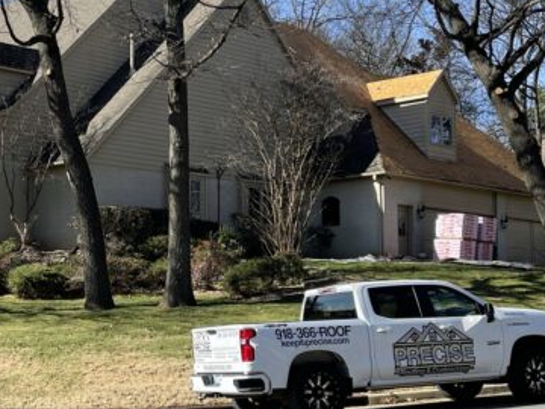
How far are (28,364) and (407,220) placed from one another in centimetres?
2060

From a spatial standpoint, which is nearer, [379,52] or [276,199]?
[276,199]

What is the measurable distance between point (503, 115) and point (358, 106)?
12.1m

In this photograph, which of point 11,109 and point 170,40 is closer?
point 170,40

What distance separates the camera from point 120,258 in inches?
1028

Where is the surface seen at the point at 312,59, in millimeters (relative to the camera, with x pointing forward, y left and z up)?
(34501, -1390, 5068)

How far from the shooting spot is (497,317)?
46.4 ft

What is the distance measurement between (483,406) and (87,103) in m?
21.8

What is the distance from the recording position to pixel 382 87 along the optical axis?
3803cm

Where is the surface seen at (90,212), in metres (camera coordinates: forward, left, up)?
(21.73, 4.10, -0.19)

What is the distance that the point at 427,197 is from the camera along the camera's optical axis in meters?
35.0

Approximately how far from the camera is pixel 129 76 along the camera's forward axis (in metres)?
33.8

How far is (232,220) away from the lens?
3320 cm

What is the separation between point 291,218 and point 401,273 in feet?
11.0

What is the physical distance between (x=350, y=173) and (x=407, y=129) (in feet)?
14.6

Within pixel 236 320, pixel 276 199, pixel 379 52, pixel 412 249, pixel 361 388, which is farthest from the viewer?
pixel 379 52

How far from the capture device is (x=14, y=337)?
58.2 feet

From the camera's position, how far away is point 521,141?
23.8 meters

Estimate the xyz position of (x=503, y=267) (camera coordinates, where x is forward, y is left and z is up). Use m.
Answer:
(31.10, -7.08, -1.93)

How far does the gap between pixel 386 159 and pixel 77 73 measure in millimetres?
10888

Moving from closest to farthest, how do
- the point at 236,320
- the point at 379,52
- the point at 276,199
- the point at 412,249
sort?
the point at 236,320 < the point at 276,199 < the point at 412,249 < the point at 379,52

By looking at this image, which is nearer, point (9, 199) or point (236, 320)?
point (236, 320)

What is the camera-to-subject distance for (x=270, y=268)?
925 inches
